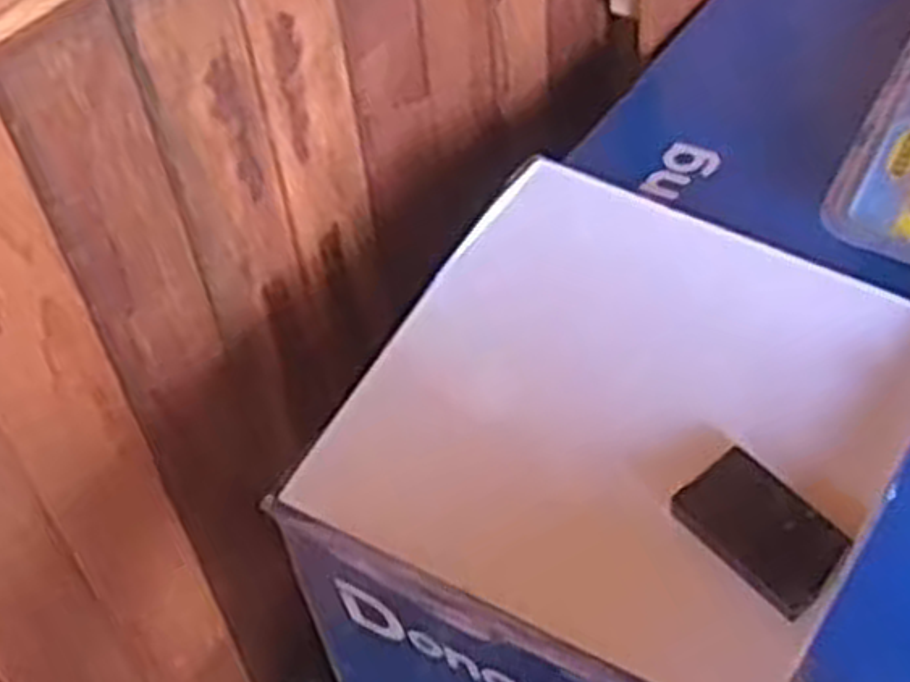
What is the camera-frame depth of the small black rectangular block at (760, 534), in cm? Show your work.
Edges: (695, 475), (827, 589)
Physical size across the view ≈ 8.0 cm
Apparent size = sqrt((827 - 695)^2 + (589 - 475)^2) = 174 px
Focal length ≈ 1220 px
Distance from the camera = focal length * physical size / apparent size = 1220 * 8.0 / 174 = 56.1 cm
